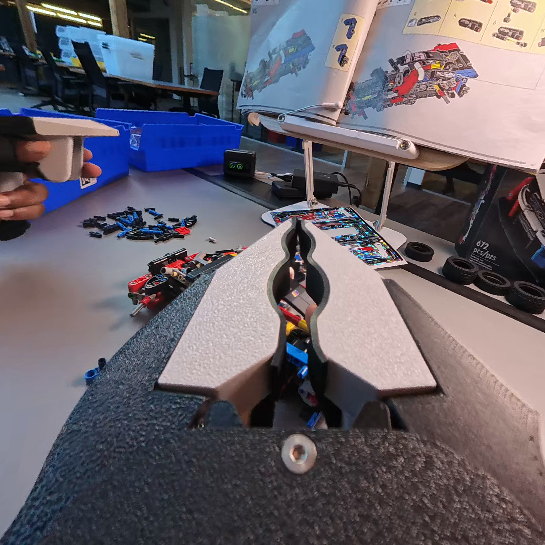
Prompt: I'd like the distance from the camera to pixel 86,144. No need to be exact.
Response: 49 cm.

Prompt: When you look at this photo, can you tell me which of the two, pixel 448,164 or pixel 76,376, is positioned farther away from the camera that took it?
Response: Pixel 448,164.

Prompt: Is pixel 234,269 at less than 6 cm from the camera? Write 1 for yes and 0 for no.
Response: 0

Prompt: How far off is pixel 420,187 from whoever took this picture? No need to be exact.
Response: 357 cm.

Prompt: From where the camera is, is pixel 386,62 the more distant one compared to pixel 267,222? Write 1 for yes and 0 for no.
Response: 0

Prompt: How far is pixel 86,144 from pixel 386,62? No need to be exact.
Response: 47 cm.

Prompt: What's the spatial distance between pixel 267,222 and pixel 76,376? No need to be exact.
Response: 34 cm.

